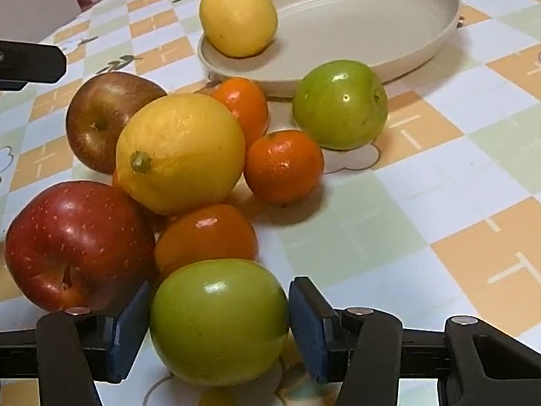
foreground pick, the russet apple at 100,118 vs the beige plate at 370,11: russet apple
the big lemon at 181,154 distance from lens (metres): 0.187
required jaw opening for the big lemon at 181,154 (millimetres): 51
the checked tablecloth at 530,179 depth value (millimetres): 185
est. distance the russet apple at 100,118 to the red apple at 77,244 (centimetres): 9.7
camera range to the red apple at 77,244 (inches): 7.2
